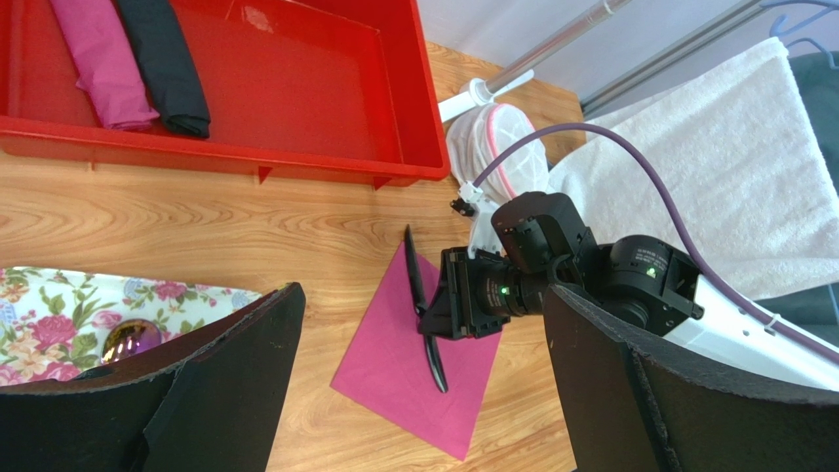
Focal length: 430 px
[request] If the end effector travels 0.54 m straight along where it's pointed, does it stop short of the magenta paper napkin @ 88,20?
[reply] no
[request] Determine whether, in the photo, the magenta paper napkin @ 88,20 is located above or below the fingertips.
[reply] above
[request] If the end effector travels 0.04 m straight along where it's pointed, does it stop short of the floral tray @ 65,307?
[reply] yes
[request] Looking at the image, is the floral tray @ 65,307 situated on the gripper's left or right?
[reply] left
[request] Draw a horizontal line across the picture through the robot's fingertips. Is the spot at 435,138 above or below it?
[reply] above
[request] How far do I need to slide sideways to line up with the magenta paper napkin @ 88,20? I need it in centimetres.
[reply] left: 30.8
